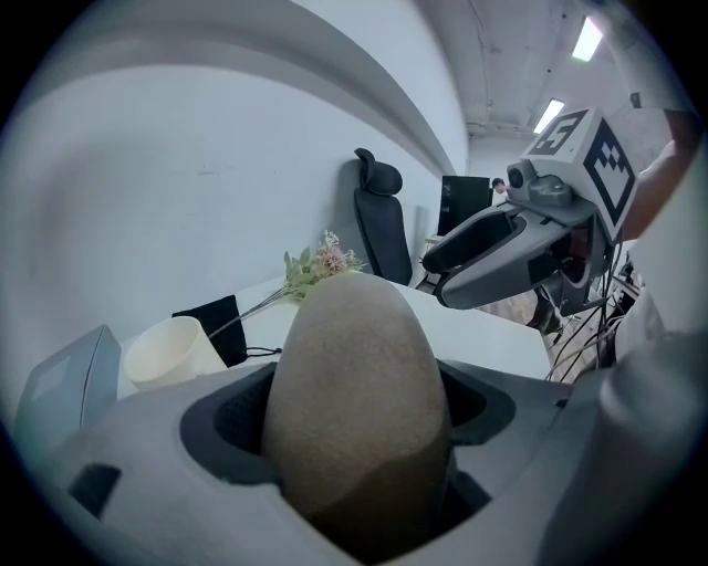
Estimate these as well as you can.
- For this image, is the spot at column 207, row 247 less than 8 in away from the camera? Reply YES or NO.
- NO
- What's the distance to the spot at column 447, row 166 from the camera position? Use a full sentence.
- The z-distance from the camera to the spot at column 447, row 166 is 56.2 in.
- Tell me the distance between the camera and the spot at column 280, row 244. Use a full sentence.
- The depth of the spot at column 280, row 244 is 18.3 in.
- depth from camera for the spot at column 334, row 157
Use a full sentence.
- The spot at column 334, row 157 has a depth from the camera of 20.4 in.
- From where this photo was taken, how far away is the spot at column 414, row 212? Use a full sentence.
- The camera is separated from the spot at column 414, row 212 by 47.0 in.
- What's the camera depth reading for the spot at column 426, row 170? Use a full sentence.
- Measured from the camera, the spot at column 426, row 170 is 48.1 in away.
- Work out how far the spot at column 464, row 268 is from the camera's viewpoint. Use a full sentence.
- From the viewpoint of this photo, the spot at column 464, row 268 is 4.0 in away.
- Estimate the true distance between the spot at column 414, row 212 and the spot at column 464, row 268. Use a full sentence.
- The spot at column 414, row 212 and the spot at column 464, row 268 sit about 50.1 in from each other.
